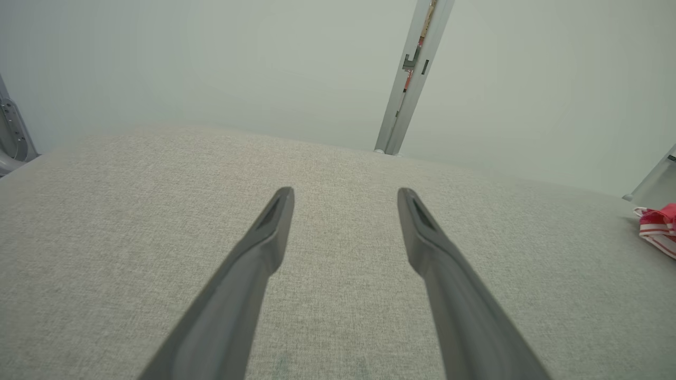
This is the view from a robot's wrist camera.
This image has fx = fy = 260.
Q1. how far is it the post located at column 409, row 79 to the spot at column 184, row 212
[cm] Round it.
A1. 61 cm

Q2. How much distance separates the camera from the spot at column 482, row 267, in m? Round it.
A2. 0.25 m

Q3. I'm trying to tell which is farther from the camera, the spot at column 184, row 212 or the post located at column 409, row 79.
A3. The post located at column 409, row 79

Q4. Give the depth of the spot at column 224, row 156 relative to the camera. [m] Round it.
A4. 0.33 m

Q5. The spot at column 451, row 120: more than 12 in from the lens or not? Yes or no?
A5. Yes

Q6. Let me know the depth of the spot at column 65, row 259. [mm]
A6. 181 mm

